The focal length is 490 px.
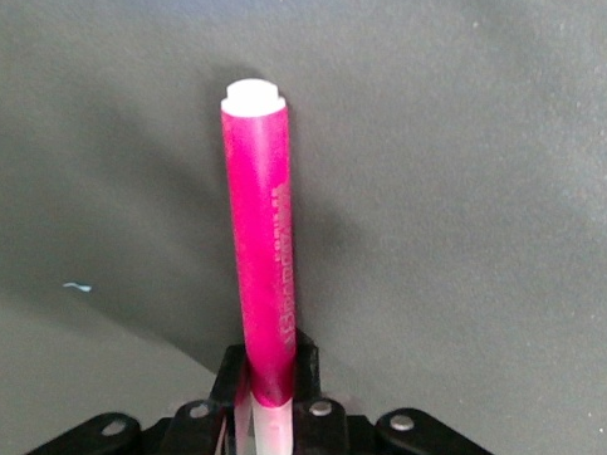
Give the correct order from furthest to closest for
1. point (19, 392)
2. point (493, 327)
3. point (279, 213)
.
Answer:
point (19, 392)
point (493, 327)
point (279, 213)

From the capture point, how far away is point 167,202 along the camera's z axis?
13.6 centimetres

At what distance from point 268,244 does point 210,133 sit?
0.106 feet

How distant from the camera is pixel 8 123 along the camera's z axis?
0.13 m

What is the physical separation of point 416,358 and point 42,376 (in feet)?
0.42

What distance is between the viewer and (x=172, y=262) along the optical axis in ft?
0.47

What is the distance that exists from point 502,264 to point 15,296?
0.15 metres

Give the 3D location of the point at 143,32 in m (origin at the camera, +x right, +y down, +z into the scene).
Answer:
(-0.038, -0.047, 0.115)

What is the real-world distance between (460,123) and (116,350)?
0.419 ft

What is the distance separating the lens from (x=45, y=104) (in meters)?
0.12

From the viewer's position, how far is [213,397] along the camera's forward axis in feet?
0.43

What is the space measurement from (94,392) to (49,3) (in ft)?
0.41

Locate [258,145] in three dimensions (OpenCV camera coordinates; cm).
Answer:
(-1.0, -1.9, 10.9)

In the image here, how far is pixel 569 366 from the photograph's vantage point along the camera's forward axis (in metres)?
0.15

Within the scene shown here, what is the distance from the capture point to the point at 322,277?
14.3 cm

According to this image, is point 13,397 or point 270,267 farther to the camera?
point 13,397

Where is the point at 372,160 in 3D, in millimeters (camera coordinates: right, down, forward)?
(18, -17, 126)

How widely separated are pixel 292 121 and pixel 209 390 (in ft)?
0.32

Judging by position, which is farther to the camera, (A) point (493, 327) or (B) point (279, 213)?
(A) point (493, 327)

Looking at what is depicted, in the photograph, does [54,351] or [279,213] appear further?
[54,351]

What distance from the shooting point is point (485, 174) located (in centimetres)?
12.5

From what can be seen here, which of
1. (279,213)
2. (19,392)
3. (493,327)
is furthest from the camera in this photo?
(19,392)

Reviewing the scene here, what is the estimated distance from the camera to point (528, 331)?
0.482ft
